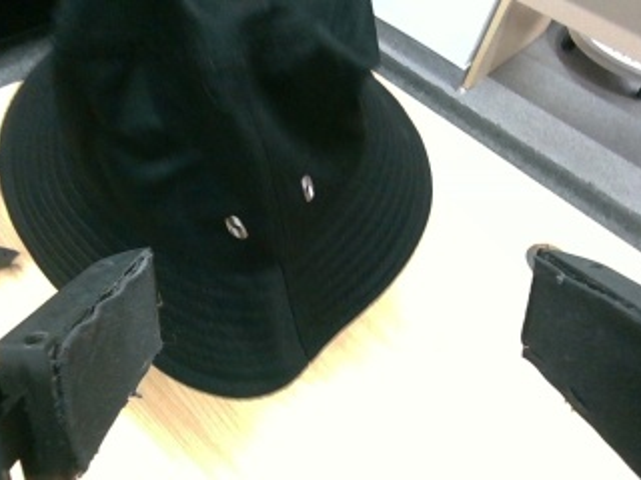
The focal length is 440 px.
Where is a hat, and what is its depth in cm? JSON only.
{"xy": [211, 143], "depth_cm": 16.0}
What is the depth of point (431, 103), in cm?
152.7
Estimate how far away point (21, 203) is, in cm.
23.5
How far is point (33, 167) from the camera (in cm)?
24.1
